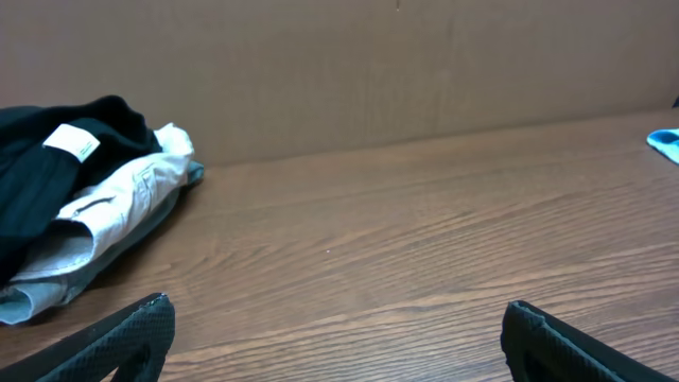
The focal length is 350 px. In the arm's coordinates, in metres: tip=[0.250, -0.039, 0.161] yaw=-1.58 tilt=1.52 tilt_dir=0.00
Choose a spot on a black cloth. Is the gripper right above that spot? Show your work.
Black cloth: pixel (44, 174)
Spot straight below the gripper: below the picture
Offset right in the picture ≈ -0.243 m
Offset up in the picture ≈ 0.181 m
Picture right, in the arm's axes = (cos(yaw), sin(yaw)) = (cos(-1.58), sin(-1.58)) = (-0.009, -1.000)
Picture up, in the arm's axes = (-sin(yaw), cos(yaw)) = (1.000, -0.009)
Move = offset right × picture right + offset up × picture up = -0.243 × (-0.009, -1.000) + 0.181 × (1.000, -0.009) = (0.183, 0.241) m
New position = tip + move = (0.250, -0.039) + (0.183, 0.241) = (0.433, 0.202) m
Length of the move = √(0.183² + 0.241²) = 0.303 m
Lined up (within 0.02 m)? 0.303 ≥ 0.02, so no
